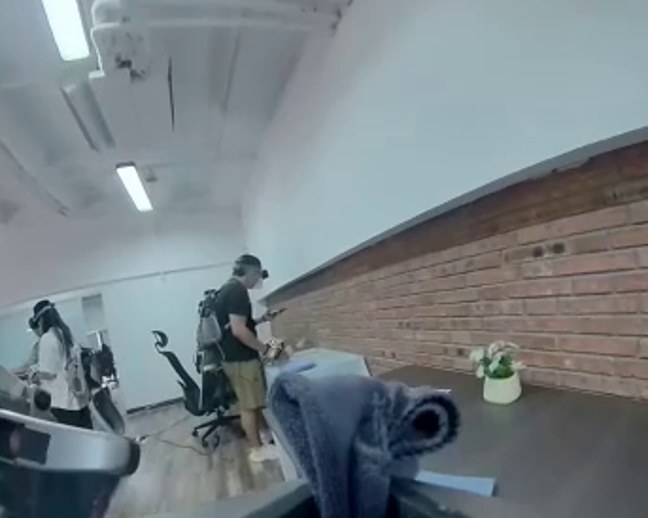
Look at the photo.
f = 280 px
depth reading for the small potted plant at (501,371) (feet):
2
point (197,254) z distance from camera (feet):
14
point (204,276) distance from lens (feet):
14
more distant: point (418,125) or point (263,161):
point (263,161)
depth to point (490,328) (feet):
3
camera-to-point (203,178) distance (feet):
13
